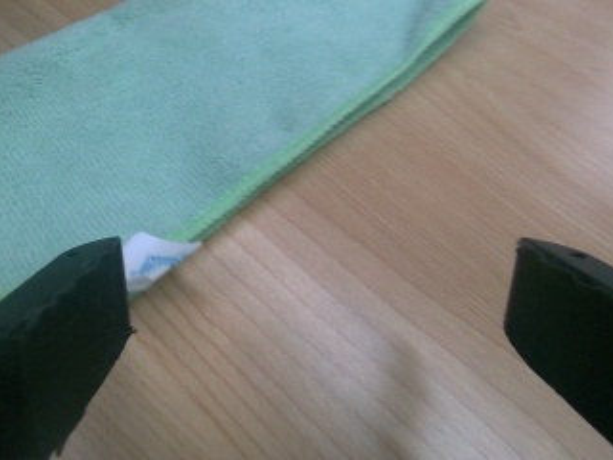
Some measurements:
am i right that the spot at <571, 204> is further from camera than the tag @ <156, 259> yes
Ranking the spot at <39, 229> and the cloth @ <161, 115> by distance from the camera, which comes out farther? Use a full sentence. Seen from the camera, of the spot at <39, 229> and the cloth @ <161, 115> the further one is the cloth @ <161, 115>.
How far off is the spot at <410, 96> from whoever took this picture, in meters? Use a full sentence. The spot at <410, 96> appears at a camera distance of 0.188 m.
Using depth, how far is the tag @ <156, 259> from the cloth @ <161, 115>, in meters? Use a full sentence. Going straight from the tag @ <156, 259> to the cloth @ <161, 115> covers 0.073 m.
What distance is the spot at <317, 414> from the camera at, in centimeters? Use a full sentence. Seen from the camera, the spot at <317, 414> lies at a depth of 12.6 cm.
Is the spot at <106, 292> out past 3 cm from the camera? yes
